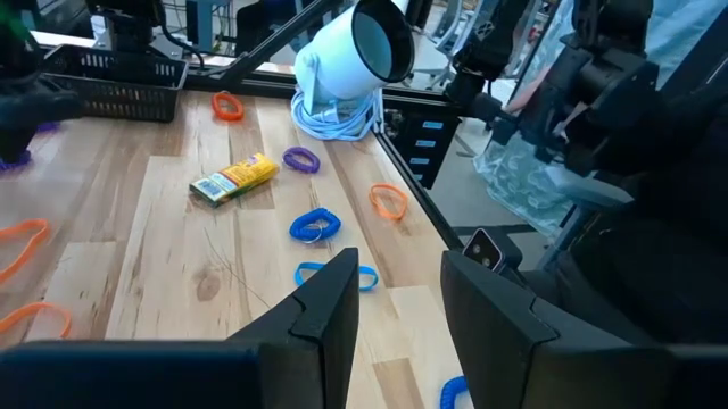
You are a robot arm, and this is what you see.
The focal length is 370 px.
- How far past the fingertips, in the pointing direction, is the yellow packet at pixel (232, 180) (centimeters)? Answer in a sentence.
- The forward distance from the fingertips along the gripper's pointing direction to the yellow packet at pixel (232, 180) is 29.0 centimeters.
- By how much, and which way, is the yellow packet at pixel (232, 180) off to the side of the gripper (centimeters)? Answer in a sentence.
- To line the gripper up with the yellow packet at pixel (232, 180), it needs to move 15.7 centimeters left.
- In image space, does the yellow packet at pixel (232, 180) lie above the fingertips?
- Yes.
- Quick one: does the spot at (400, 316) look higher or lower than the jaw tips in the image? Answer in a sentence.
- In the image, the spot at (400, 316) appears lower than the jaw tips.
